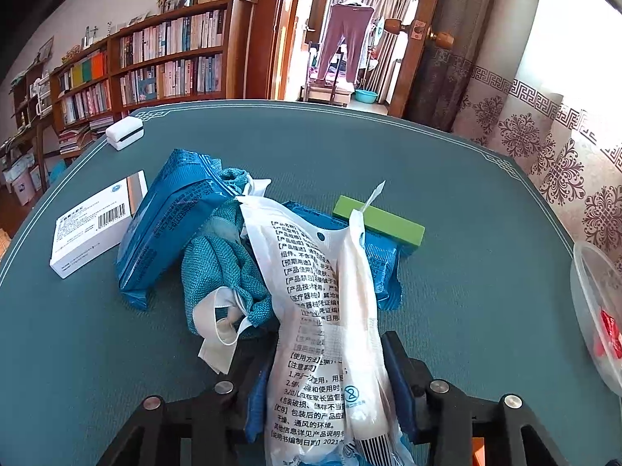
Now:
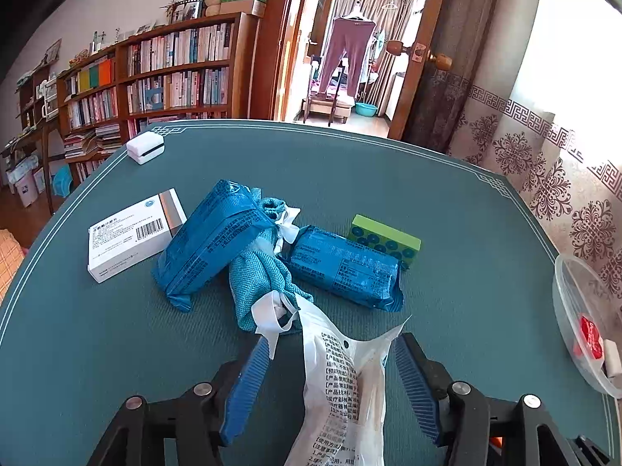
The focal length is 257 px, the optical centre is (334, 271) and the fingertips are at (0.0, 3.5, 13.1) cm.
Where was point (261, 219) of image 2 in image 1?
[214, 192]
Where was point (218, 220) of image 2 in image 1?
[164, 196]
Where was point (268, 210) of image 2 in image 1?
[228, 183]
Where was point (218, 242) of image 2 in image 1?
[165, 225]
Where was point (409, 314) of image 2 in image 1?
[409, 311]
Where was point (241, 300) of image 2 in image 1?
[189, 297]
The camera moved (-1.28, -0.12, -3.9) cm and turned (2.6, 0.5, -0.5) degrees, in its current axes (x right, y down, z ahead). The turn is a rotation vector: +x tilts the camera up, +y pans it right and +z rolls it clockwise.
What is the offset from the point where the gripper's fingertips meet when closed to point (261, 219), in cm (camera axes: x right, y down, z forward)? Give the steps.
Match in image 1: (214, 192)
Lens distortion: too large to triangulate
Depth by eye ≈ 14.6 cm
Right of the camera ≈ -4.3 cm
Down from the camera ≈ -3.1 cm
From the fingertips = (right, down, depth) - fingertips = (-4.3, -3.1, 14.6) - (0.0, 3.5, 13.1) = (-4.3, -6.6, 1.5) cm
If I closed now, would that point be between the fingertips? no
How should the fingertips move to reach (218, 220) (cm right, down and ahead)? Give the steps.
Match in image 1: (164, 196)
Lens distortion: too large to triangulate
Depth by eye ≈ 14.1 cm
Right of the camera ≈ -7.0 cm
Down from the camera ≈ -3.1 cm
From the fingertips = (right, down, depth) - fingertips = (-7.0, -3.1, 14.1) - (0.0, 3.5, 13.1) = (-7.0, -6.6, 1.0) cm
If I closed now, would that point be between the fingertips? no
